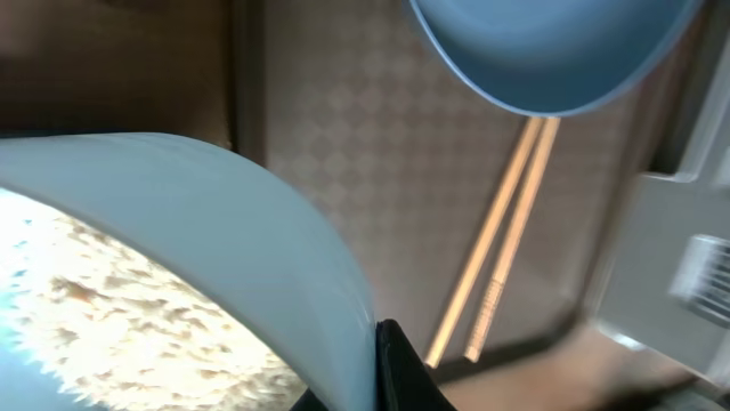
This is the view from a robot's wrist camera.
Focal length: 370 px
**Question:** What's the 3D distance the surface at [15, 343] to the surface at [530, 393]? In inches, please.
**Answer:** Roughly 16.3 inches.

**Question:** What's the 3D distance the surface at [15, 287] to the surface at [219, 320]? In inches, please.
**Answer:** Roughly 2.1 inches.

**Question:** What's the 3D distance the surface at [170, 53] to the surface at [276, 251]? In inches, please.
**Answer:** Roughly 5.0 inches.

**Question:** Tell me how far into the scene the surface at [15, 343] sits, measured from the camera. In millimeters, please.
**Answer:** It's 104 millimeters away.

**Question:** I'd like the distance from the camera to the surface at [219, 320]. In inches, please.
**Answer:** 4.2 inches.

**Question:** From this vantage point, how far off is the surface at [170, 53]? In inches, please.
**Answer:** Close to 6.2 inches.

